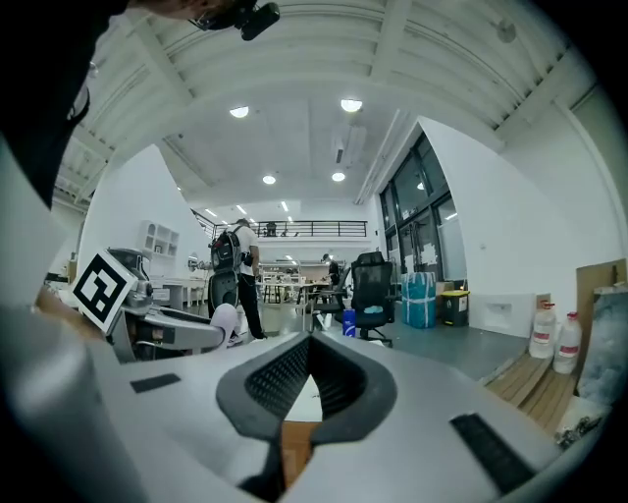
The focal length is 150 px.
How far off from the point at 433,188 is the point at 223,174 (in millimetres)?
7098

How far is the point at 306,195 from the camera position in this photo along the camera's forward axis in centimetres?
649.4

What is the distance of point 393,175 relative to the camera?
4.530m

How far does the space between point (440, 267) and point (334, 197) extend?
17.680 ft

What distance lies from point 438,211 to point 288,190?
560.2 centimetres

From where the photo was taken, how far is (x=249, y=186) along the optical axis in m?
5.798

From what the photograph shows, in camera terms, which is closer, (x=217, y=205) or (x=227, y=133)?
(x=227, y=133)

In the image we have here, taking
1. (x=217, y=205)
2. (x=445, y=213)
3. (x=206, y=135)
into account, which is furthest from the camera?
(x=217, y=205)

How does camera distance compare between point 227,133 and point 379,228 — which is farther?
point 379,228

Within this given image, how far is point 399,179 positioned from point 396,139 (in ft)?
4.457

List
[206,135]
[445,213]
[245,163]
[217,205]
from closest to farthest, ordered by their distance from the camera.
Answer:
[445,213] → [206,135] → [245,163] → [217,205]

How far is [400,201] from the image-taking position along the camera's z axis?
174.07 inches

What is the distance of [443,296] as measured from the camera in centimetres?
191.8

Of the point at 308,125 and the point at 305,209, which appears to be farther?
the point at 305,209

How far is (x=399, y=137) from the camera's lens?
3.191 m

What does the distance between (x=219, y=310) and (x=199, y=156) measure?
6.478 m

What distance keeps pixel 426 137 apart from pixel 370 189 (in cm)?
306.1

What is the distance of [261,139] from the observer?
12.661ft

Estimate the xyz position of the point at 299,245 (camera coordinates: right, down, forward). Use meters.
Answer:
(-0.595, -0.469, 6.156)

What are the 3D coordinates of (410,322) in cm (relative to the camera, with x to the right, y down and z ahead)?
(157.6, 108.2, 203.7)

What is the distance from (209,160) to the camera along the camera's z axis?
415.2 centimetres

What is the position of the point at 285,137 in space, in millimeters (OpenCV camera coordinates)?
(-908, -3754, 3862)

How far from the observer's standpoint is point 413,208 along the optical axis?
3568mm
